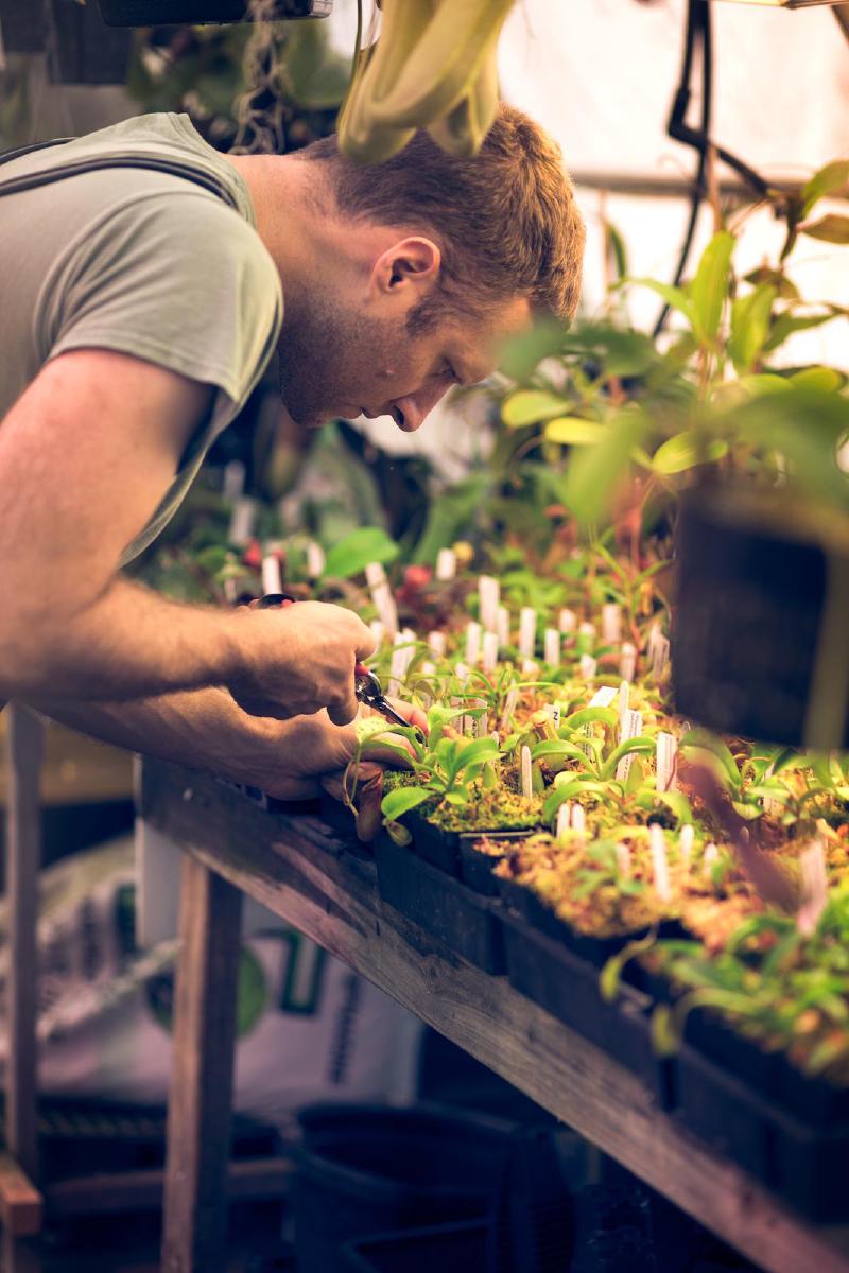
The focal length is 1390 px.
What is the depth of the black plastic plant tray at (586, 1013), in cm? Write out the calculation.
Opposite edges: (503, 939), (673, 1077)
Physical size: about 16.1 cm
Apparent size = sqrt((673 - 503)^2 + (1077 - 939)^2) = 219 px
Distance from the camera = focal length * physical size / apparent size = 1390 * 16.1 / 219 = 102.2 cm
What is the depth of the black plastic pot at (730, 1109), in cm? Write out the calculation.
Opposite edges: (683, 1047), (767, 1187)
Physical size: about 10.3 cm
Apparent size = sqrt((767 - 683)^2 + (1187 - 1047)^2) = 163 px
Distance from the camera = focal length * physical size / apparent size = 1390 * 10.3 / 163 = 87.8 cm
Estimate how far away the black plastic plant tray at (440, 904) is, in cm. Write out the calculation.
Opposite edges: (375, 859), (503, 954)
Physical size: about 14.0 cm
Apparent size = sqrt((503 - 375)^2 + (954 - 859)^2) = 159 px
Distance from the camera = focal length * physical size / apparent size = 1390 * 14.0 / 159 = 122.4 cm
